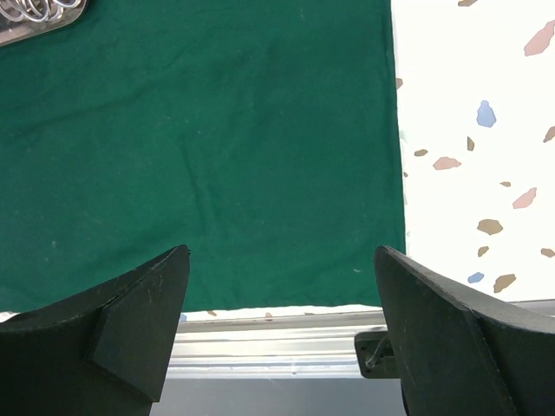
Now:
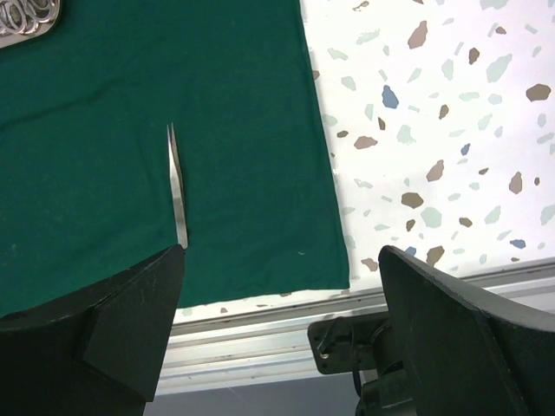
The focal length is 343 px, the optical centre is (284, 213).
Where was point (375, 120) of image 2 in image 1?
[463, 139]
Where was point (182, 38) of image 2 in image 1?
[237, 32]
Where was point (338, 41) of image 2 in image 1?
[433, 43]
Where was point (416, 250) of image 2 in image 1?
[484, 276]
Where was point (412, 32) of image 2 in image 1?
[533, 35]
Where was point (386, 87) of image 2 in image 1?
[484, 102]
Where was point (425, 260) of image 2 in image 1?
[492, 285]
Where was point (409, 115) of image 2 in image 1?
[506, 136]
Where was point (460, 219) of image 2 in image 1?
[542, 250]
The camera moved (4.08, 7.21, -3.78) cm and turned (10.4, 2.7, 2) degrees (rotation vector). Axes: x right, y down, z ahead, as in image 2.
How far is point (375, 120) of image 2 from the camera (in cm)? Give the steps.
Match in image 1: (463, 139)
Lens distortion: small
Corrected for the turn = (463, 139) rotated by (-10.4, -2.7, -2) degrees = (438, 198)
Shift in y = 198 - 120 = 78 px
Pixels from centre = 198 - 213 = -15 px
Depth = (focal length * move down - pixels from centre * move ahead) / shift = (343 * 7.21 - (-15) * (-3.78)) / 78 = (2473.03 - 56.7) / 78 = 2416.33 / 78 = 31.0 cm
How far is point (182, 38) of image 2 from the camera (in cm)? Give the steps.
Match in image 1: (237, 32)
Lens distortion: small
Corrected for the turn = (237, 32) rotated by (-10.4, -2.7, -2) degrees = (220, 106)
Shift in y = 106 - 38 = 68 px
Pixels from centre = 106 - 213 = -107 px
Depth = (focal length * move down - pixels from centre * move ahead) / shift = (343 * 7.21 - (-107) * (-3.78)) / 68 = (2473.03 - 404.46) / 68 = 2068.57 / 68 = 30.4 cm
